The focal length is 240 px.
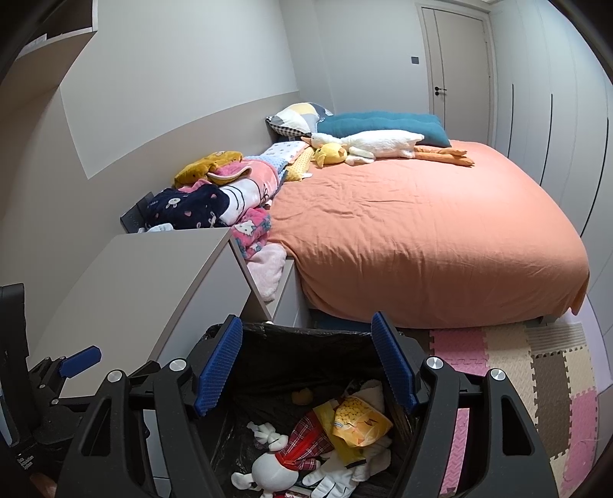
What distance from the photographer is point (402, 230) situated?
818 mm

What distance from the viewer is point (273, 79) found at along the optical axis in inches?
64.69

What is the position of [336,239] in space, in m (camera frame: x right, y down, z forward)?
(0.106, -0.065, 0.840)

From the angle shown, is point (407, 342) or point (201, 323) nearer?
point (407, 342)

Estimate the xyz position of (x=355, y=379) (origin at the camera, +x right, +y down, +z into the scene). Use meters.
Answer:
(0.095, 0.238, 0.411)

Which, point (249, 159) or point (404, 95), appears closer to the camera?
point (249, 159)

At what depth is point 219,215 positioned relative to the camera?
66.7 centimetres

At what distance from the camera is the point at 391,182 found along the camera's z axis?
108.9cm

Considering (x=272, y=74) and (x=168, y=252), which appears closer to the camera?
(x=168, y=252)

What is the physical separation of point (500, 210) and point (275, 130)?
5.529 ft

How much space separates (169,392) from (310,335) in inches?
10.65

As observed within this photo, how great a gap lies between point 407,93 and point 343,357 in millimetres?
2890

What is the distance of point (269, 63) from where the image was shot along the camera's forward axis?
1536mm

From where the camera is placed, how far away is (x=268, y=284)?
2.363 ft

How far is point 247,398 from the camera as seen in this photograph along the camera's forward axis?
1.392 feet

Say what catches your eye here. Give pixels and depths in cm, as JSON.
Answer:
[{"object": "orange-covered bed", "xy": [422, 230], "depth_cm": 80.1}, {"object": "pink foam mat", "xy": [460, 345], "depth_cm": 83.4}]

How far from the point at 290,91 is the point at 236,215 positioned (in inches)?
79.82

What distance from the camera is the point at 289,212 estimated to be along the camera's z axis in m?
1.010
